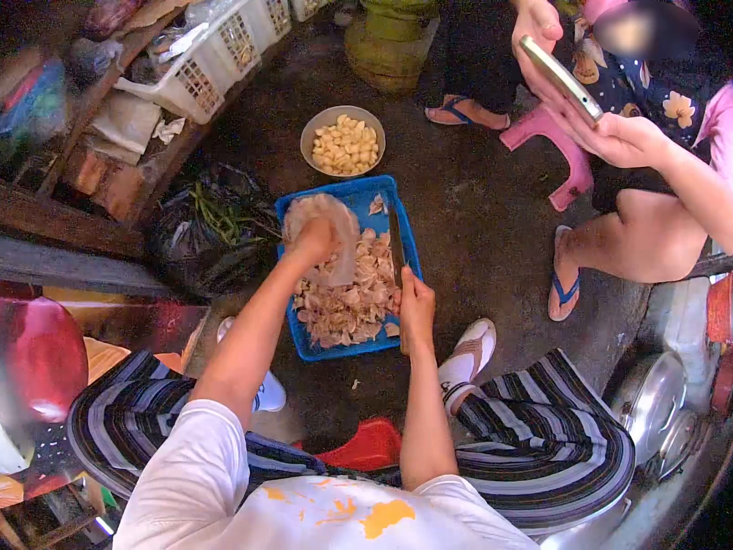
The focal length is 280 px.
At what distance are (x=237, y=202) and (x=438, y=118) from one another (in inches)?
21.38

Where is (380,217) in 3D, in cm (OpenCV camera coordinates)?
(3.2, -12.9, 63.1)

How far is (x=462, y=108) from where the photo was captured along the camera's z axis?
0.64m

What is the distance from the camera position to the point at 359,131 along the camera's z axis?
1.970 feet

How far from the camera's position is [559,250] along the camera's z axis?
62.3 cm

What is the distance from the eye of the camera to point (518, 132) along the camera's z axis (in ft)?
2.12

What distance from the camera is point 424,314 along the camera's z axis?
43.1cm

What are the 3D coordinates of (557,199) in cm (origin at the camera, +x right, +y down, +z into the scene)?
(55.4, -20.9, 65.2)

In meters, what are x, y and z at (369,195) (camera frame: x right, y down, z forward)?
(0.007, -0.179, 0.624)

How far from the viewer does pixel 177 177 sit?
16.98 inches

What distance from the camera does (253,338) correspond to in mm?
313

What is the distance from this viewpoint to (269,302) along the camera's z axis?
339mm

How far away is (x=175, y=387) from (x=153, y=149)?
1.505 feet

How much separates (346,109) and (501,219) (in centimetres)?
47.6

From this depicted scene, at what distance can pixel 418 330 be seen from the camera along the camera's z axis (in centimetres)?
41.7

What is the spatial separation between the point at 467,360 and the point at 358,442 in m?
0.29
